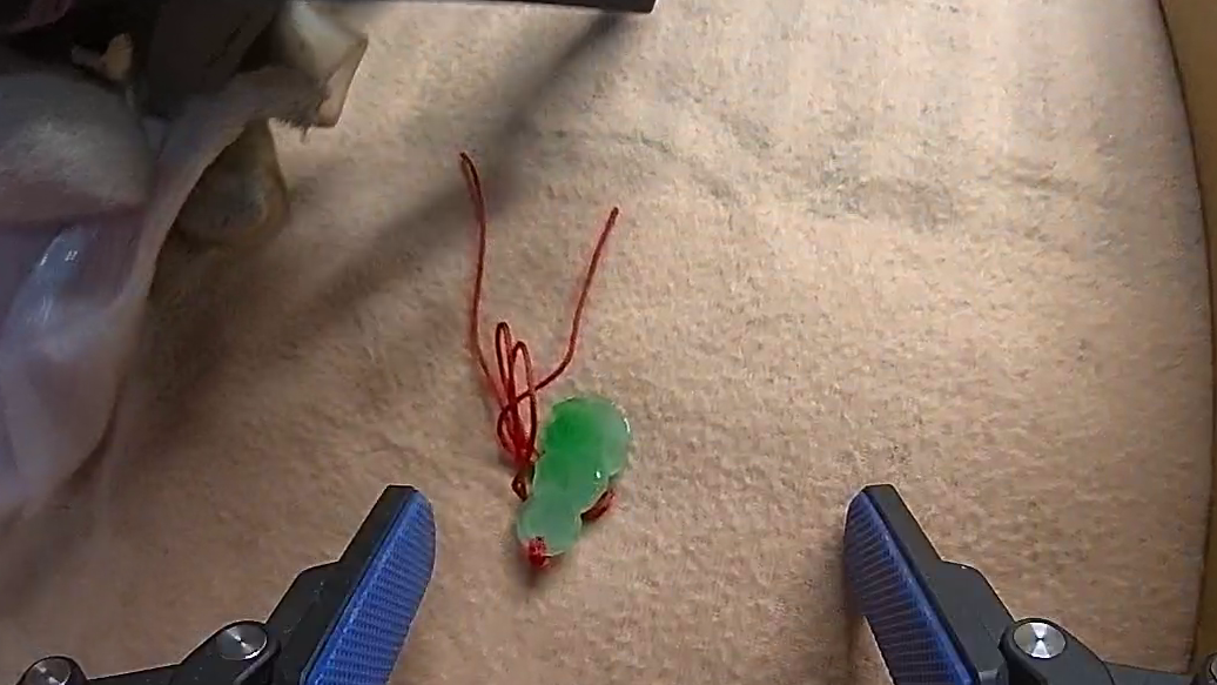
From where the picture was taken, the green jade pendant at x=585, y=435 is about 0.13 m away.
